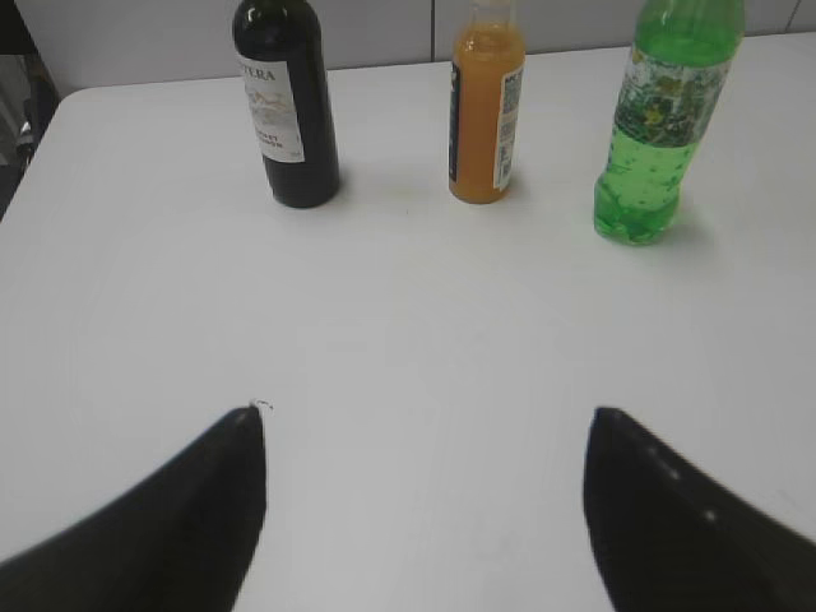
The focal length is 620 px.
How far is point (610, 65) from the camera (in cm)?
66.4
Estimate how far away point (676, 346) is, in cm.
40.8
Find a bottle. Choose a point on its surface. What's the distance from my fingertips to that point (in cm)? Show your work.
Where the fingertips would meet: pixel (423, 456), depth: about 12.0 cm
Bottle: pixel (686, 38), depth: about 34.4 cm
Forward = object depth - fingertip depth = 34.4 - 12.0 = 22.4 cm
Right of the fingertips: about 14.7 cm
Down from the fingertips: about -16.8 cm
Distance = sqrt(forward^2 + right^2 + down^2) = sqrt(22.4^2 + 14.7^2 + (-16.8)^2) = 31.6 cm
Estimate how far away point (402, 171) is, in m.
0.547
